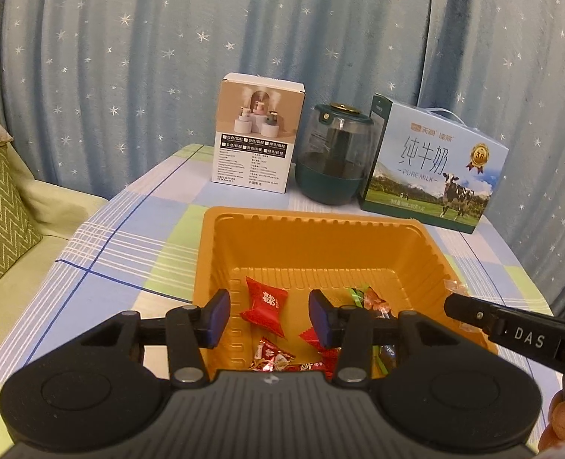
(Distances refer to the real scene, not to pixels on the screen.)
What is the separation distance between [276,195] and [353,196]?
0.458 feet

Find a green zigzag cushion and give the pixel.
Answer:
[2,215]

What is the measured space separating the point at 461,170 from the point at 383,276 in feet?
0.92

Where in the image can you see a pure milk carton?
[435, 177]

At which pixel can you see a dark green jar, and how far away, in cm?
[333, 155], 42.9 cm

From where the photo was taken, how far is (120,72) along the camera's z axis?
22.04 inches

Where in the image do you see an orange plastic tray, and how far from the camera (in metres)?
(308, 233), 0.313 metres

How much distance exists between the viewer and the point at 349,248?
1.088ft

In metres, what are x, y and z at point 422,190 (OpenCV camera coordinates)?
(0.259, -0.071, 0.465)

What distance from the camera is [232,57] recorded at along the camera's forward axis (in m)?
0.55

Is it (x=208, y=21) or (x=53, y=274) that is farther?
(x=208, y=21)

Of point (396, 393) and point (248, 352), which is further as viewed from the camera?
point (248, 352)

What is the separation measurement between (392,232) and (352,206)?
17.5 cm

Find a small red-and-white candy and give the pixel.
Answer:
(274, 359)

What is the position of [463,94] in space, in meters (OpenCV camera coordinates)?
(0.431, -0.315, 0.496)

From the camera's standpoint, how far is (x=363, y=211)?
0.49 meters

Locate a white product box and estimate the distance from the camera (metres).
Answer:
[257,148], 0.449 metres

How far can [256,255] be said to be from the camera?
0.32 meters

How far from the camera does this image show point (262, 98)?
0.40 m

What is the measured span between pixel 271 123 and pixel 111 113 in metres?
0.53

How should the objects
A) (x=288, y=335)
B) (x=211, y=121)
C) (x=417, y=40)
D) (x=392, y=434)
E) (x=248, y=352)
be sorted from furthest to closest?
(x=211, y=121)
(x=417, y=40)
(x=288, y=335)
(x=248, y=352)
(x=392, y=434)

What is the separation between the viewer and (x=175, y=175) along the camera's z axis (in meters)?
0.48

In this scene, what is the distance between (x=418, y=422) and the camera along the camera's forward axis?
0.04 m
